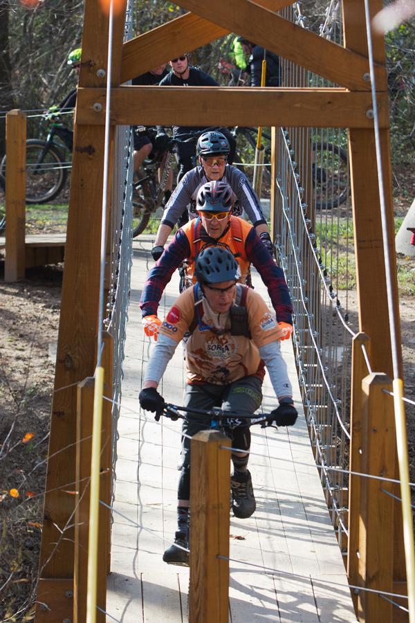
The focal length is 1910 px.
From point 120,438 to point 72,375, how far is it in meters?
2.68

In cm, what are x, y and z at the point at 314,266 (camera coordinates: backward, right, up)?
(-1187, 66, 28)

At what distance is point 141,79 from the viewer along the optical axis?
14984mm

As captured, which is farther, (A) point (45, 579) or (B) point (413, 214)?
(B) point (413, 214)

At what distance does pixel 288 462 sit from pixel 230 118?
2945mm

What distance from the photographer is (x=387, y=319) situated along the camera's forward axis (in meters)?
7.55

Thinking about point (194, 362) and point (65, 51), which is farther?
point (65, 51)

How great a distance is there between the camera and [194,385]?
7.58m

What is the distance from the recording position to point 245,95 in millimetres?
7320

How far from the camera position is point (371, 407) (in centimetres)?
641

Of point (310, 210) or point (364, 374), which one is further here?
point (310, 210)

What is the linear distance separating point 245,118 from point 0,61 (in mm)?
21731

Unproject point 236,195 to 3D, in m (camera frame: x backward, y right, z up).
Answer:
(-10.32, 0.16, 0.63)

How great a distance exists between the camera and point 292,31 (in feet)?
24.2

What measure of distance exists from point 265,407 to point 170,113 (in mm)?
4139

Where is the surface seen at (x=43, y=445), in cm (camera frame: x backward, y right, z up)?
(-1266, -108, -89)

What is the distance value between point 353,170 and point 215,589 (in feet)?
8.33

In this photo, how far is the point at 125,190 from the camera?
41.1 feet

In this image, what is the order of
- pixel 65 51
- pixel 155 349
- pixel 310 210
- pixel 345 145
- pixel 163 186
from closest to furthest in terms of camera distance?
1. pixel 155 349
2. pixel 310 210
3. pixel 163 186
4. pixel 345 145
5. pixel 65 51

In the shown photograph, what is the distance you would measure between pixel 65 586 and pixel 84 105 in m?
1.90

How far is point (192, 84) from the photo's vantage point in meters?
13.0

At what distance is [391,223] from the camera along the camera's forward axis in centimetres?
733

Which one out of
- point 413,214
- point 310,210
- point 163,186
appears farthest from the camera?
point 413,214
